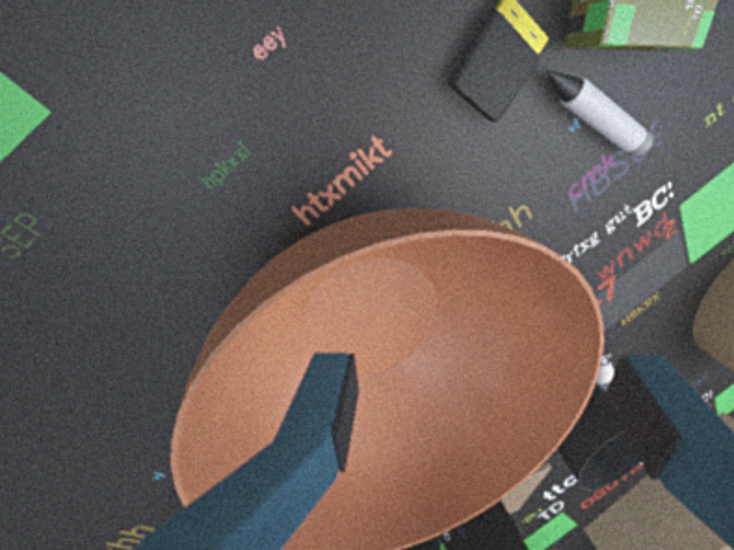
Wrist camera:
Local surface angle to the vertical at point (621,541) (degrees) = 0
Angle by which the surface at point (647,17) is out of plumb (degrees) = 90
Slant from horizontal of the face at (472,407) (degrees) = 61
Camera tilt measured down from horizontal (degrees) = 59
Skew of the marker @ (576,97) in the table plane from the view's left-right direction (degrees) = 24
